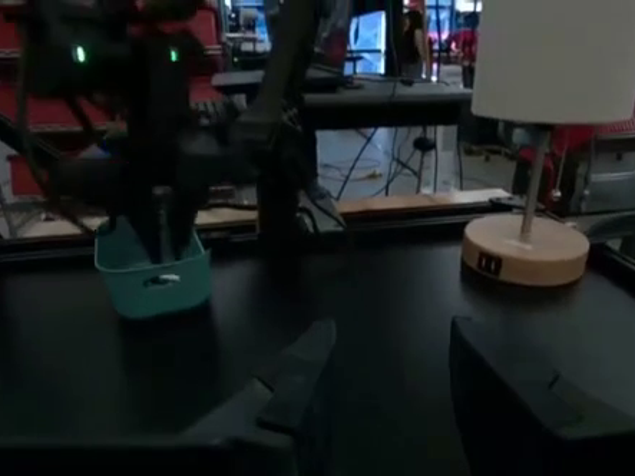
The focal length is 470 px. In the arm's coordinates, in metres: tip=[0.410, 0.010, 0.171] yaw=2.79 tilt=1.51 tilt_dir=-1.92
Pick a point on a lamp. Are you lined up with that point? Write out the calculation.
Lamp: pixel (562, 49)
Going straight down, the gripper lands: below the picture
Error right in the picture: about 0.194 m
Error up in the picture: about 0.376 m
Picture right, in the arm's axes = (cos(yaw), sin(yaw)) = (cos(2.79), sin(2.79)) = (-0.939, 0.344)
Picture up, in the arm's axes = (-sin(yaw), cos(yaw)) = (-0.344, -0.939)
Move = error right * picture right + error up * picture up = 0.194 * (-0.939, 0.344) + 0.376 * (-0.344, -0.939) = (-0.312, -0.286) m
Target = tip + move = (0.410, 0.010) + (-0.312, -0.286) = (0.098, -0.276) m
Length of the move = sqrt((-0.312)^2 + (-0.286)^2) = 0.423 m
Lined up (within 0.02 m)? 0.423 >= 0.02, so no
